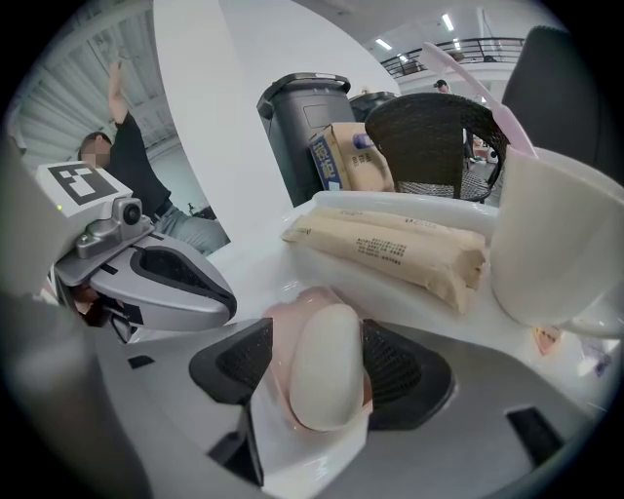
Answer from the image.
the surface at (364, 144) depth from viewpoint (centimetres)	58.3
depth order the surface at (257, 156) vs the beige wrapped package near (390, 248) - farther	surface at (257, 156)
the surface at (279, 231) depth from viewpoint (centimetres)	22.6
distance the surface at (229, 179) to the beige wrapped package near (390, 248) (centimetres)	45.5
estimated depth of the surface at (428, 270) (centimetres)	7.3
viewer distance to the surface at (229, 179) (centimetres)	37.6
